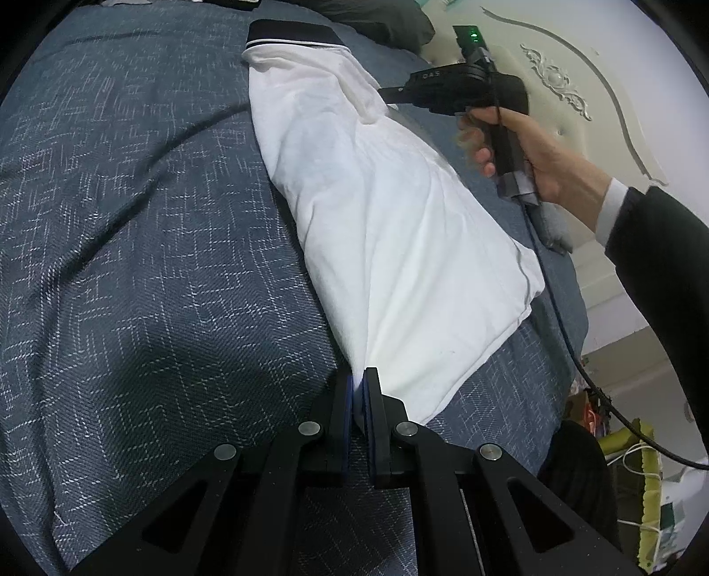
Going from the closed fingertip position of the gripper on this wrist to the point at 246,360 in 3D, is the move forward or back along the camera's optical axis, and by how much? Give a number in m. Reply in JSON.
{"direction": "back", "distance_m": 0.034}

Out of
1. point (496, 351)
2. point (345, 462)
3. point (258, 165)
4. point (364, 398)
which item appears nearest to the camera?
point (345, 462)

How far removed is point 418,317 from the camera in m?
0.151

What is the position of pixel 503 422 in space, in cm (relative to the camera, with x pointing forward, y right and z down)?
(16.6, 11.2, 9.2)

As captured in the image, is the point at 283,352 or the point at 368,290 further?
the point at 368,290

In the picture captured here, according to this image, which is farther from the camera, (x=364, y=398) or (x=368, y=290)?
(x=368, y=290)

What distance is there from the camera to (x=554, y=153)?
176mm

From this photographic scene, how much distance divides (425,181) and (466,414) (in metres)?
0.179

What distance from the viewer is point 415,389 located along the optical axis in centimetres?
13.2

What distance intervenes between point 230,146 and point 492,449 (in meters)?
0.196

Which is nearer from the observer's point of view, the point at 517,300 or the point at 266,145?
the point at 266,145

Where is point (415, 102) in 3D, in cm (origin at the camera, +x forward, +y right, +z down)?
(26.2, 7.5, -24.2)

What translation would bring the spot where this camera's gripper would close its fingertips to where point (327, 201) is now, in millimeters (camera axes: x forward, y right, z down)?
(8, -14, -87)

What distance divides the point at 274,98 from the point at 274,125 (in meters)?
0.035

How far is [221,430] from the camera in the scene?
0.079 m

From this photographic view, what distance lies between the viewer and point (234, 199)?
127mm

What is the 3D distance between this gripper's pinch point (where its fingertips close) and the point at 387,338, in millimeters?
23

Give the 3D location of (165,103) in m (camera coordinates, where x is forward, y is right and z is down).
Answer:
(0.106, -0.121, -0.125)

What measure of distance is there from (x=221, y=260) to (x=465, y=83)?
28.1 centimetres

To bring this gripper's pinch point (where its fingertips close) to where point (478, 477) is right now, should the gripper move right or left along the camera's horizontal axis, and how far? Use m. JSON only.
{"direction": "right", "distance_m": 0.034}

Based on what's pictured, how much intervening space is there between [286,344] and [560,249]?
727mm

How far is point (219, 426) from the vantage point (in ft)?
0.258

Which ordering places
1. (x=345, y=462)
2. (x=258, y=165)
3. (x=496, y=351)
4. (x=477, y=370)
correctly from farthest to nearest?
(x=496, y=351)
(x=477, y=370)
(x=258, y=165)
(x=345, y=462)

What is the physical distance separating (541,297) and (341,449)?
15.23 inches

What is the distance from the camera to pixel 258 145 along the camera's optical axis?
149 mm

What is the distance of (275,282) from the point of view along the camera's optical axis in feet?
0.407

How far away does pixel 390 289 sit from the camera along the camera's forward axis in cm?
14.8
